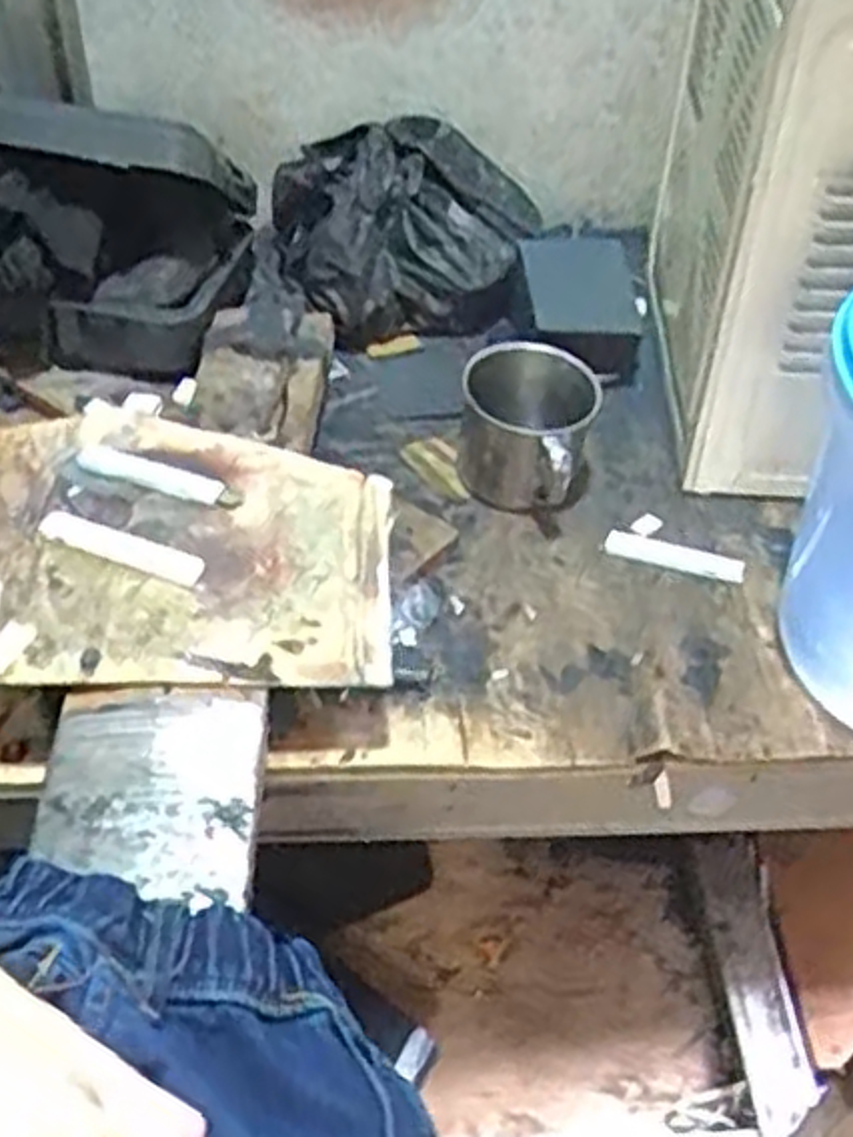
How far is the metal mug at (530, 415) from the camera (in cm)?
75.8
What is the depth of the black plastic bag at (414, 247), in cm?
87.0
